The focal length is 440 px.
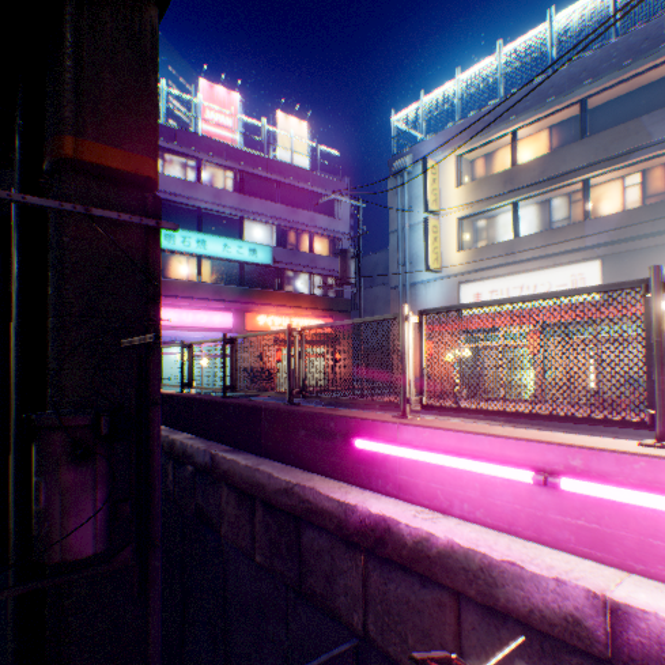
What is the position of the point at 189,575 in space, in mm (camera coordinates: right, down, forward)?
(-2773, 4758, 8435)

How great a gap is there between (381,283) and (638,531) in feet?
120

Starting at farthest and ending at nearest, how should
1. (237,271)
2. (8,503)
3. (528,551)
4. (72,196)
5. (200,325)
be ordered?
(237,271)
(200,325)
(8,503)
(72,196)
(528,551)

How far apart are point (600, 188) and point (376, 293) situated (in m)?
23.9

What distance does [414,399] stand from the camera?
493cm

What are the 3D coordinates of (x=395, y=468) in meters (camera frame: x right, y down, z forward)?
(0.68, 1.47, 4.60)

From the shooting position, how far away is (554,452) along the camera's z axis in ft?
10.7

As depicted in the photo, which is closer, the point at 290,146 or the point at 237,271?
the point at 237,271

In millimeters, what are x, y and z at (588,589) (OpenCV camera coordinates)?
(1578, 1585, 2546)

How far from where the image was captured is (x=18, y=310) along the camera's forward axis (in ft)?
22.9

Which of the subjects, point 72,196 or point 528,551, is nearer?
point 528,551

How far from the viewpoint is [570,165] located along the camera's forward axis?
16.1 meters

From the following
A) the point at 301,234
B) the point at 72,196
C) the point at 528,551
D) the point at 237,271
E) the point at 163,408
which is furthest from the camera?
the point at 301,234

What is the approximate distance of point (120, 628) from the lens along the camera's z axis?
6.75 metres

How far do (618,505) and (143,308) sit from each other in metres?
6.94

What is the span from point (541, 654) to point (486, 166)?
20.8 metres

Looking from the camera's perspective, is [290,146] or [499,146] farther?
[290,146]

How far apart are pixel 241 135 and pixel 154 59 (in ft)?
86.3

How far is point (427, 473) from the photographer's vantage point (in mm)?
4243

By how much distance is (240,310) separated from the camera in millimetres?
28489

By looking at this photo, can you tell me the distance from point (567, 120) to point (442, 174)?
5567mm

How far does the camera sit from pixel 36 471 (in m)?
4.97

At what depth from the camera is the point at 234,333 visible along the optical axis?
28.0 m
